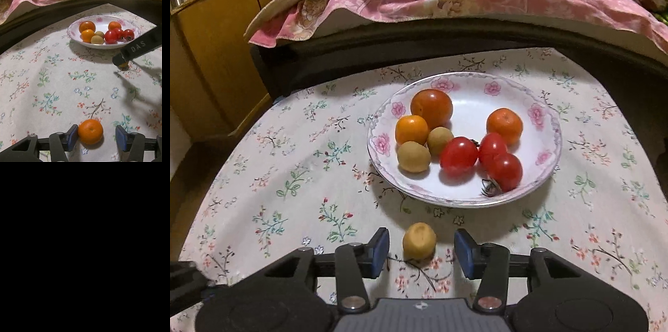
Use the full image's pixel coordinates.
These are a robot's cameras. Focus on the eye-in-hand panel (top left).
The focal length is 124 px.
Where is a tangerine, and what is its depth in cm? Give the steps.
Pixel: (90, 131)
Opposite edges: (87, 119), (93, 144)
Size in the image = √((93 − 87)² + (144 − 119)²) = 26 px
True size ≈ 3.1 cm
Distance = focal length × true size ÷ size in the image = 124 × 3.1 ÷ 26 = 14.8 cm
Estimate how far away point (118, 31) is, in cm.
26.6
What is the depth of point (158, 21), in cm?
61.7
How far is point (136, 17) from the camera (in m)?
0.389
